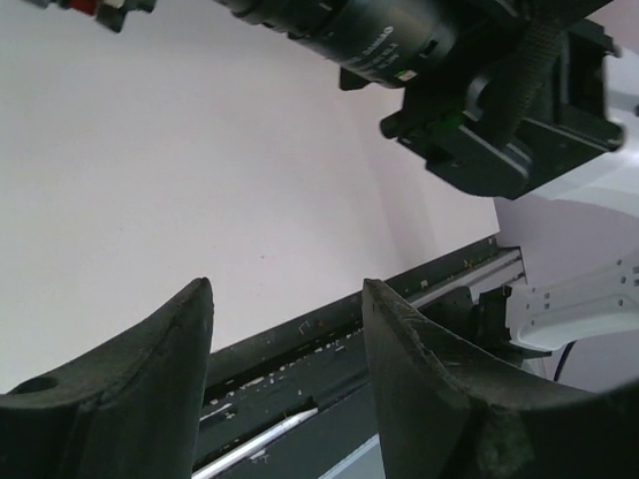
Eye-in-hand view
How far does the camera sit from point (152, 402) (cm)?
Roughly 8.0 cm
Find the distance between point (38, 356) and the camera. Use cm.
Roughly 33.3 cm
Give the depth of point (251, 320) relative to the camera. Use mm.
Roughly 467 mm
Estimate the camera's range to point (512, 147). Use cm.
Roughly 19.8 cm
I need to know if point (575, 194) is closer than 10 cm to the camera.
Nope
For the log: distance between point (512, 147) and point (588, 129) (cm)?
Roughly 3.1 cm
